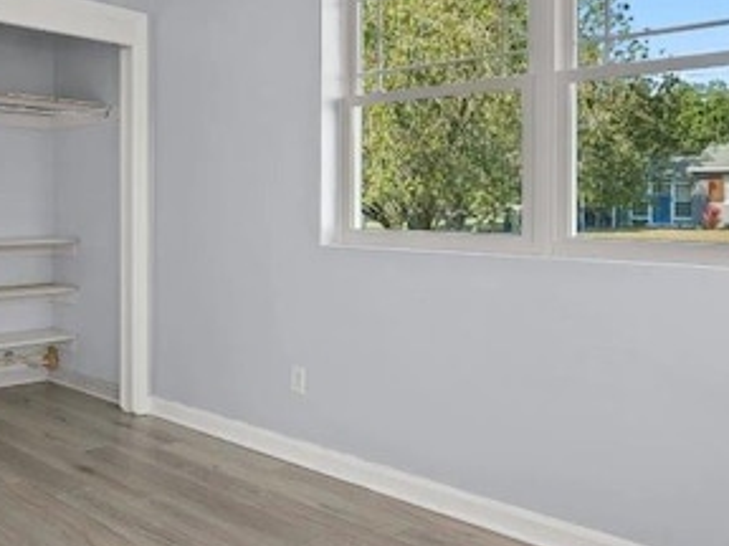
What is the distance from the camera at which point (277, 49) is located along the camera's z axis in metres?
3.80

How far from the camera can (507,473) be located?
3222 mm

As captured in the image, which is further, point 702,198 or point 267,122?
point 267,122

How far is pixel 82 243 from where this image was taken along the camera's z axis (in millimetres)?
4954

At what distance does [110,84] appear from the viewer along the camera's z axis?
4.72 meters

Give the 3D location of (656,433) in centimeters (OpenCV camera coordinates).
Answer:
(89, 50, 288)

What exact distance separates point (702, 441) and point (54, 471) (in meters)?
2.49

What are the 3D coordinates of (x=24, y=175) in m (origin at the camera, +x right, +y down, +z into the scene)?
(-2.21, -0.63, 4.99)

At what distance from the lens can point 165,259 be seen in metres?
4.41

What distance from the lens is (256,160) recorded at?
393cm

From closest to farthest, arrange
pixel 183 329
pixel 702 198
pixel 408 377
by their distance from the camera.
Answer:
pixel 702 198 < pixel 408 377 < pixel 183 329

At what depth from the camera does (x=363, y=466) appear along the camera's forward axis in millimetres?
3615

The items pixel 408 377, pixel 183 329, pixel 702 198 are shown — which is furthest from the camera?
pixel 183 329

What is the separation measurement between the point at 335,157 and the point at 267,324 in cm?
88

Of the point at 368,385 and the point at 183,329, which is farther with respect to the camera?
the point at 183,329

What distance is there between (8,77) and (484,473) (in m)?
3.75

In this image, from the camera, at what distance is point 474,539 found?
3.14 metres

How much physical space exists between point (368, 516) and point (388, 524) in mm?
93

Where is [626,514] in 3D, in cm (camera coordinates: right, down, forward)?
(82, 77, 296)

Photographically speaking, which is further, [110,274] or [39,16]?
[110,274]

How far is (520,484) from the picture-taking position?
3.19 meters

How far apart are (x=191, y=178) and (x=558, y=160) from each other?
1.96 meters

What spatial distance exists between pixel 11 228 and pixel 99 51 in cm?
128
